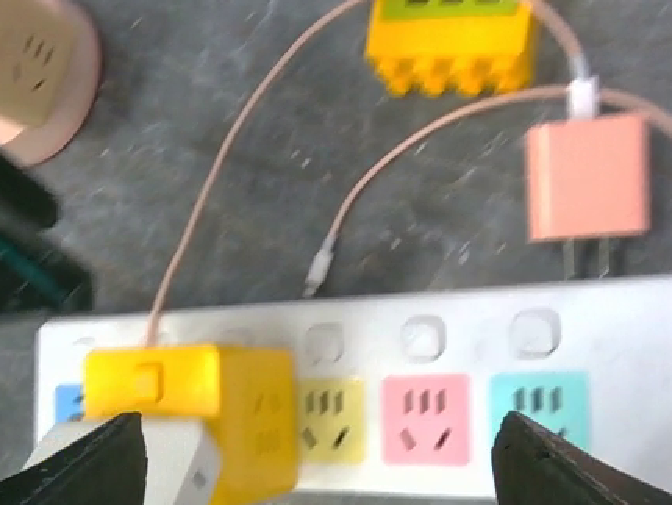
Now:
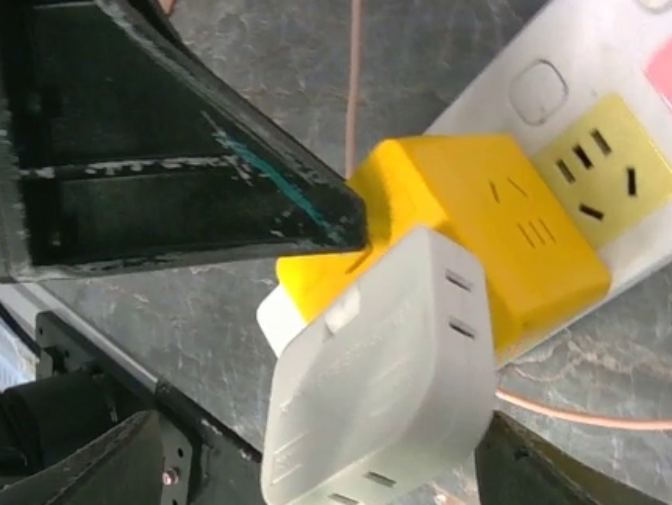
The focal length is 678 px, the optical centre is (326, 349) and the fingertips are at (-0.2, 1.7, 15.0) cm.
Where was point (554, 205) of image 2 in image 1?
[291, 419]
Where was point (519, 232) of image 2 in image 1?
[258, 439]
